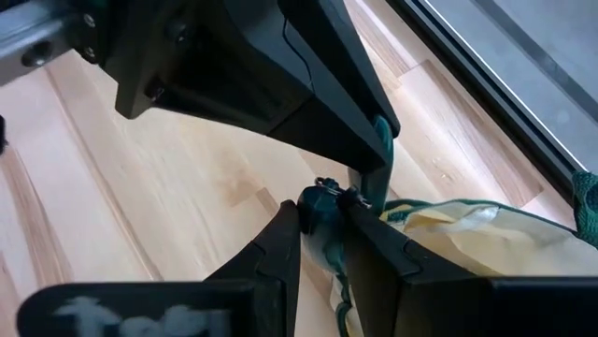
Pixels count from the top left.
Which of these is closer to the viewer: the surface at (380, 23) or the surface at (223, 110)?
the surface at (223, 110)

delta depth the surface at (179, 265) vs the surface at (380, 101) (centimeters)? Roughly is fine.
16 cm

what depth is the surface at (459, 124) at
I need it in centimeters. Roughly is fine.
30 cm

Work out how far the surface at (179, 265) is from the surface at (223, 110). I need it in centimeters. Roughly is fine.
21 cm

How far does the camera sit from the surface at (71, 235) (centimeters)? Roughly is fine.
26 cm

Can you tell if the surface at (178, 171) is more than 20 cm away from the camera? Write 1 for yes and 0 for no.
1

